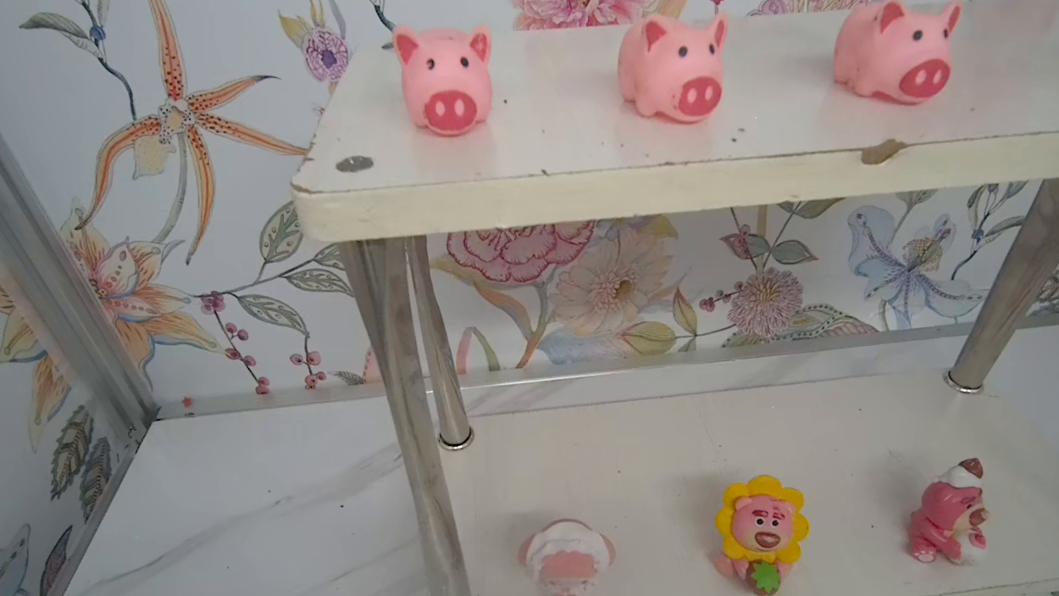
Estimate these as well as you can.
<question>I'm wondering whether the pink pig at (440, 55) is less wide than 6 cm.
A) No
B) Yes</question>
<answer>B)</answer>
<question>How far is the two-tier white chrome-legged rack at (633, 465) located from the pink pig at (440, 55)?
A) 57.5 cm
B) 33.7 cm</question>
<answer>B)</answer>
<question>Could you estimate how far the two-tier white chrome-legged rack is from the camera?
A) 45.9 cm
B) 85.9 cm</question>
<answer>A)</answer>
